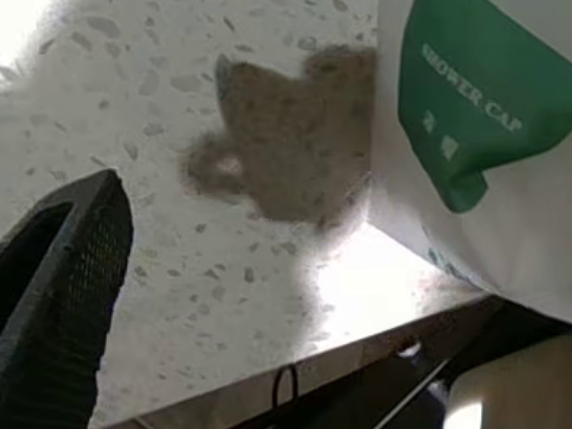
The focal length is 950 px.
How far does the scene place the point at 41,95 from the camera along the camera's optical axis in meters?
0.179

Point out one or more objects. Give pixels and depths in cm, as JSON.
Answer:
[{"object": "white packet", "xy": [534, 94], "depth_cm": 12.1}]

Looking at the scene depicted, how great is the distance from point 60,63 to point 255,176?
40 mm

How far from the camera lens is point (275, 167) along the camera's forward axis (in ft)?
0.601

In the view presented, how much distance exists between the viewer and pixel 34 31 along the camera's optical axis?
6.71 inches

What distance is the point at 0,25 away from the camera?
0.559 ft

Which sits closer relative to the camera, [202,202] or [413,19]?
[413,19]

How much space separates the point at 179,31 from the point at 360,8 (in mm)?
31

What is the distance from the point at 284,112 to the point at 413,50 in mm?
46

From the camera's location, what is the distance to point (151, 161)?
18.7 cm

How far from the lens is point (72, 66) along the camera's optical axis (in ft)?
0.572

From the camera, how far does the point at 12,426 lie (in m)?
0.090

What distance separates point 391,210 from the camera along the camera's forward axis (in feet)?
0.584

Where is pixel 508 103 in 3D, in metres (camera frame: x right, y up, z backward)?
(0.029, 0.014, -0.122)

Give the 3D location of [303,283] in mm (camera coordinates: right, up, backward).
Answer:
(4, -15, -205)

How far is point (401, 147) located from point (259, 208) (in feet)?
0.163
